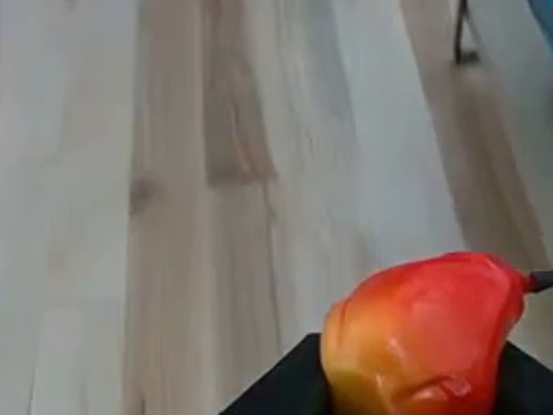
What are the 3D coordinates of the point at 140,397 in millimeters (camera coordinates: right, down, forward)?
(-63, 89, 317)

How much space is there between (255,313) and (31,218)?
0.143 meters

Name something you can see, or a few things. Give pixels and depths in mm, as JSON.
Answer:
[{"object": "red-to-orange pear", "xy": [416, 368], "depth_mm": 83}, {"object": "table", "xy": [52, 183], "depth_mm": 398}]

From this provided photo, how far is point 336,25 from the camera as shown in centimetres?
43.8

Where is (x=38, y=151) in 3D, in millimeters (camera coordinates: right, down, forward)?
(-140, -33, 414)

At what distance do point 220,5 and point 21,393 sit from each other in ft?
0.908

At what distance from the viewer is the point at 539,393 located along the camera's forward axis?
0.078 m

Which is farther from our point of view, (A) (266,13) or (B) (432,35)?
(A) (266,13)

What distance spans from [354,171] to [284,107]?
6.4 centimetres

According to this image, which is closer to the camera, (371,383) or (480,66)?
(371,383)

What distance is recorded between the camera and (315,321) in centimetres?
32.5

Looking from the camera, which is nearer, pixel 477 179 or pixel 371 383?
pixel 371 383

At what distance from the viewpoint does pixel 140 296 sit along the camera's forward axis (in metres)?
0.347

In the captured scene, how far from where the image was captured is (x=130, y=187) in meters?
0.388

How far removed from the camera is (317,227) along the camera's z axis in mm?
355

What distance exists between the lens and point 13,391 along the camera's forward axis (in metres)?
0.328

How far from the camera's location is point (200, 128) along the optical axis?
405 millimetres

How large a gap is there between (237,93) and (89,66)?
0.103 meters
